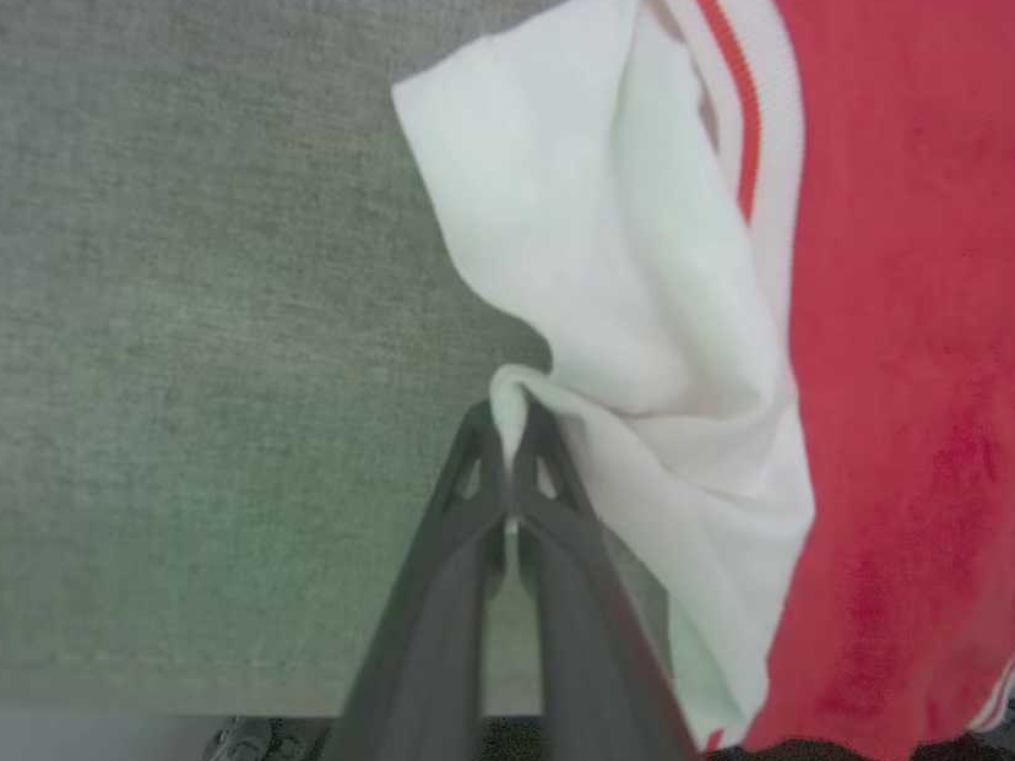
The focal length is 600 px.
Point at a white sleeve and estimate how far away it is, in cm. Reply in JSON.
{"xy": [551, 119], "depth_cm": 9.4}
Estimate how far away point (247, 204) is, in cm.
9.3
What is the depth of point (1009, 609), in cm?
13.4
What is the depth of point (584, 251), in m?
0.097
